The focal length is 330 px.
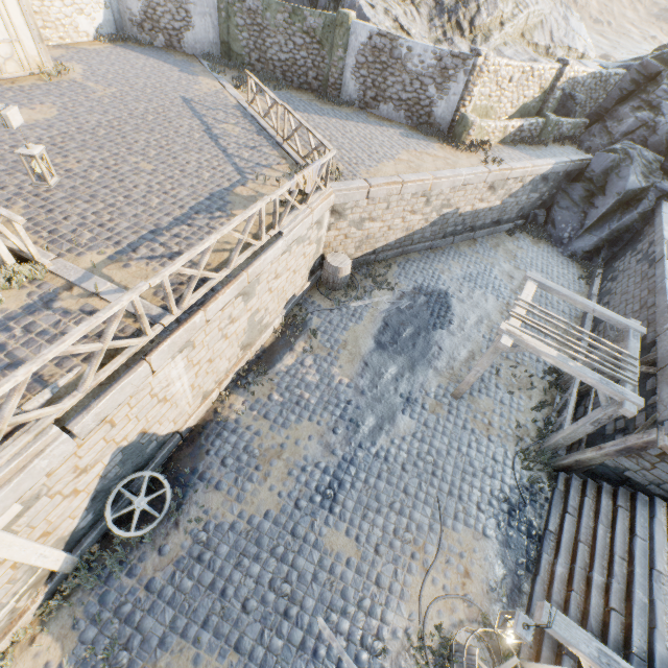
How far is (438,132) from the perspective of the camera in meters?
15.5

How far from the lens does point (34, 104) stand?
11.1 metres

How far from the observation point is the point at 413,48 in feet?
46.1

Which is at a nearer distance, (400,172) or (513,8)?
(400,172)

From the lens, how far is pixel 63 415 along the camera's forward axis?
4879 millimetres

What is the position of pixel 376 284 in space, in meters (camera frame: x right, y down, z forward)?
(1.63, -1.91, 12.88)

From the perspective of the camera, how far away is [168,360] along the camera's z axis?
6.38 meters

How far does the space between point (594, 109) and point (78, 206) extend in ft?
81.7

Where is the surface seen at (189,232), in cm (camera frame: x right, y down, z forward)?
(-350, -247, 809)

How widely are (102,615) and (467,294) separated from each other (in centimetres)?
1391

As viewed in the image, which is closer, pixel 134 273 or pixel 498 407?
pixel 134 273

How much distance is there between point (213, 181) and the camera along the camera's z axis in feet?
32.2

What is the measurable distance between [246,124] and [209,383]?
10367 mm

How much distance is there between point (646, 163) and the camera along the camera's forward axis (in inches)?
599

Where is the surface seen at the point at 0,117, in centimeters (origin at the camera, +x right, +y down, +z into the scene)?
(-449, -292, 450)

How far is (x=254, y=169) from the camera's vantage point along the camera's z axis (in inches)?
420

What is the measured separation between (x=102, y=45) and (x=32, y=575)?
22.1 meters

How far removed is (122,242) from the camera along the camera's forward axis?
7473mm

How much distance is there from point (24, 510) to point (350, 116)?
17288 millimetres

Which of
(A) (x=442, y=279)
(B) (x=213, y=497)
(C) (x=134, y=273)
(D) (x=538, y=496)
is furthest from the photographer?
(A) (x=442, y=279)

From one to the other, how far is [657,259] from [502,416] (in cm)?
828

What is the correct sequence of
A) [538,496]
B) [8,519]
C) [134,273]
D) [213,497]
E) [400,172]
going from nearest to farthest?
[8,519] → [134,273] → [213,497] → [538,496] → [400,172]

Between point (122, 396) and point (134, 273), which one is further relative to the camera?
point (134, 273)
